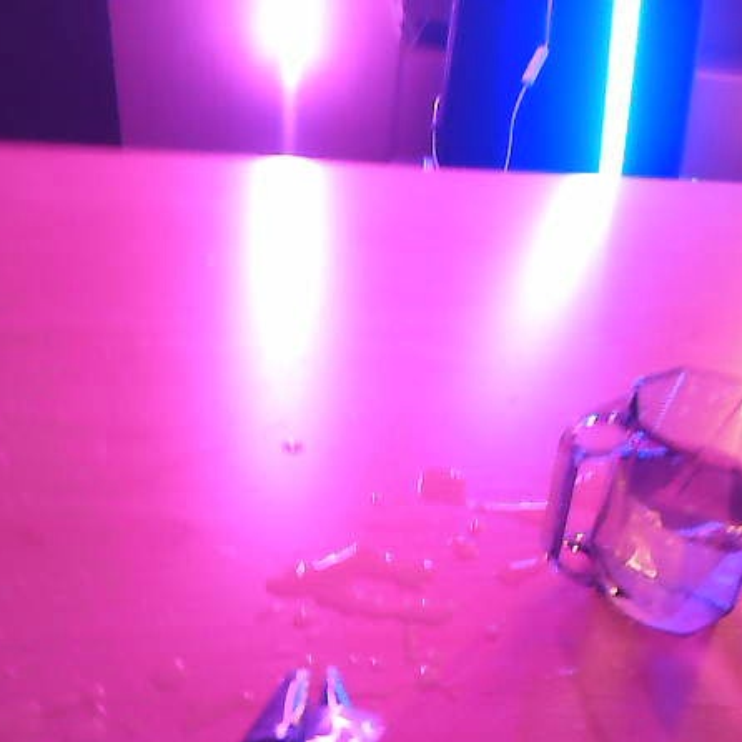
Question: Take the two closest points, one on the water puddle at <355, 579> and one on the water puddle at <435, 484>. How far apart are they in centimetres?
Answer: 4.8

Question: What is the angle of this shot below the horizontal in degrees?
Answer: 31

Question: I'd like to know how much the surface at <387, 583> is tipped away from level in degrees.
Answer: 0

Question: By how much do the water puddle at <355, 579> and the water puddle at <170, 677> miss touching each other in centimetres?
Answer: 5.3

